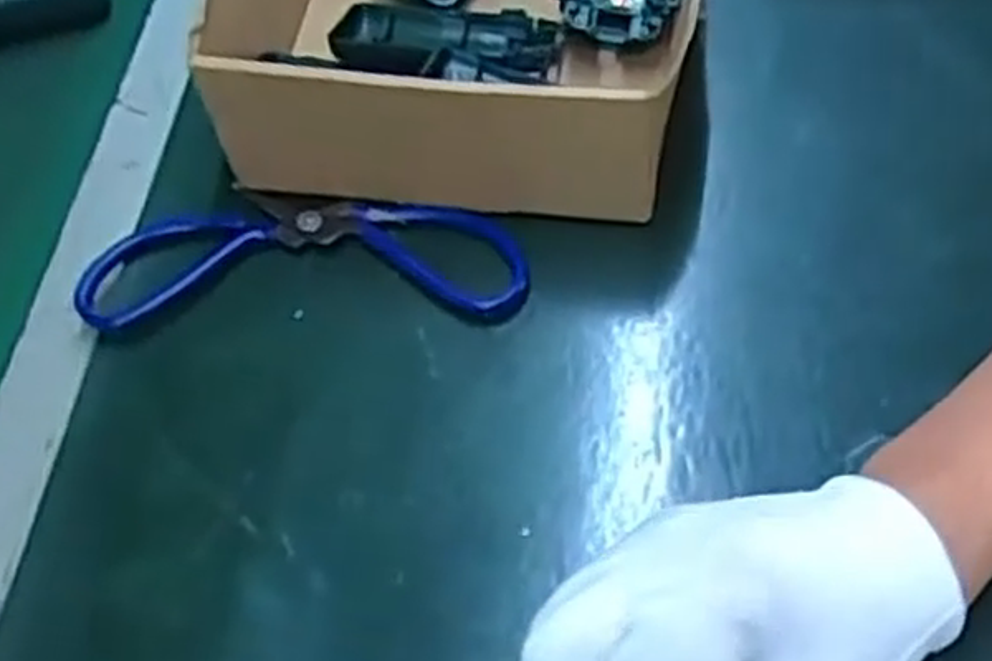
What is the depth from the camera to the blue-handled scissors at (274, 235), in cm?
46.1
